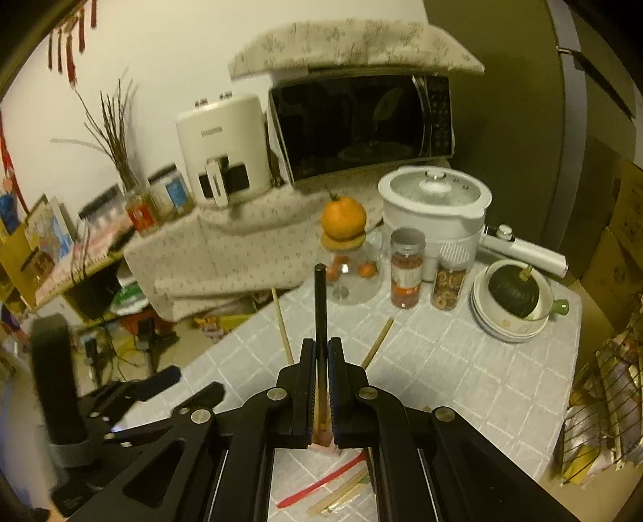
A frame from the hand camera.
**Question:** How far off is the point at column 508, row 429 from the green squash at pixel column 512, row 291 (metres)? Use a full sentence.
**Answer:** Measured in 3D, the distance from the green squash at pixel column 512, row 291 to the point at column 508, row 429 is 0.222 metres.

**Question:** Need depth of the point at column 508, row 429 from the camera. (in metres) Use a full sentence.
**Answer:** Along the camera's viewing axis, the point at column 508, row 429 is 0.244 metres out.

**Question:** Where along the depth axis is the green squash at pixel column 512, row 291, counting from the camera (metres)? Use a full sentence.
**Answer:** From the lens, the green squash at pixel column 512, row 291 is about 0.314 metres away.

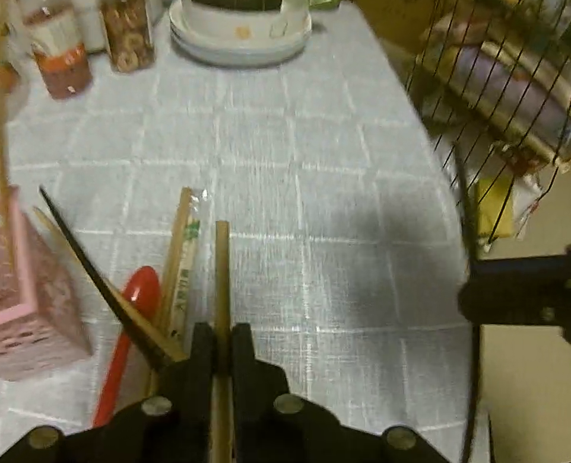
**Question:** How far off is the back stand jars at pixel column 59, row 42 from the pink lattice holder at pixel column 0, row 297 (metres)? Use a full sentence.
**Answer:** Measured in 3D, the distance from the pink lattice holder at pixel column 0, row 297 to the back stand jars at pixel column 59, row 42 is 0.255 metres.

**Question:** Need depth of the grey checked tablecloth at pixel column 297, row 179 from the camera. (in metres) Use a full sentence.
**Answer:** Along the camera's viewing axis, the grey checked tablecloth at pixel column 297, row 179 is 0.312 metres out.

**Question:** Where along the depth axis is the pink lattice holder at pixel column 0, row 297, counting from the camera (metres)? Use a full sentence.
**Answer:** From the lens, the pink lattice holder at pixel column 0, row 297 is about 0.204 metres away.

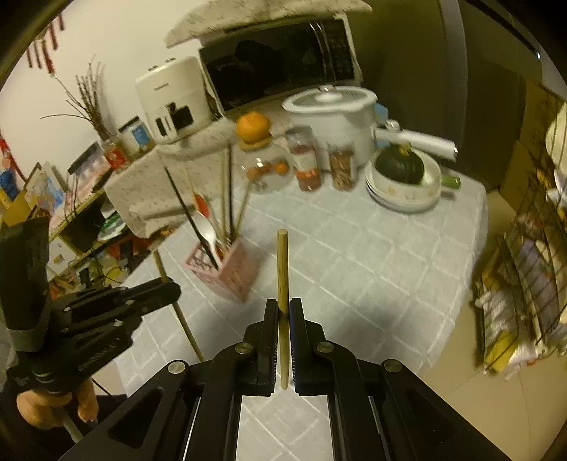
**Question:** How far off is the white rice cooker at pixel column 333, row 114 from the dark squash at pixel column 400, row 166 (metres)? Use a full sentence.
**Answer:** Measured in 3D, the distance from the dark squash at pixel column 400, row 166 to the white rice cooker at pixel column 333, row 114 is 0.178 metres.

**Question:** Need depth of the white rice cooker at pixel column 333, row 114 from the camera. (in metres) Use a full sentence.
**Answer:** Along the camera's viewing axis, the white rice cooker at pixel column 333, row 114 is 0.384 metres out.

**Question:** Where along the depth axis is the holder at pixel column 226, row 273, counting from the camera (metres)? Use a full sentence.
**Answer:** From the lens, the holder at pixel column 226, row 273 is about 0.304 metres away.

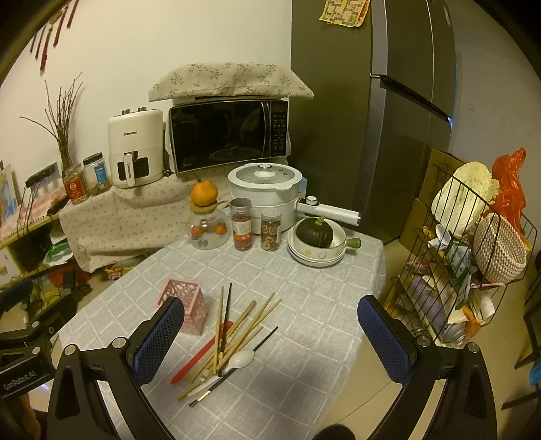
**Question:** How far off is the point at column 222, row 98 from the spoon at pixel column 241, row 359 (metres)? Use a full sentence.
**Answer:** Measured in 3D, the distance from the spoon at pixel column 241, row 359 to the point at column 222, row 98 is 0.765 metres.

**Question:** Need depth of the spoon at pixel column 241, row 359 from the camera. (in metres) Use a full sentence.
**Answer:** Along the camera's viewing axis, the spoon at pixel column 241, row 359 is 0.353 metres out.

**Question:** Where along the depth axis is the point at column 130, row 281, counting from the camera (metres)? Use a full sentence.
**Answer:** From the lens, the point at column 130, row 281 is about 0.488 metres away.

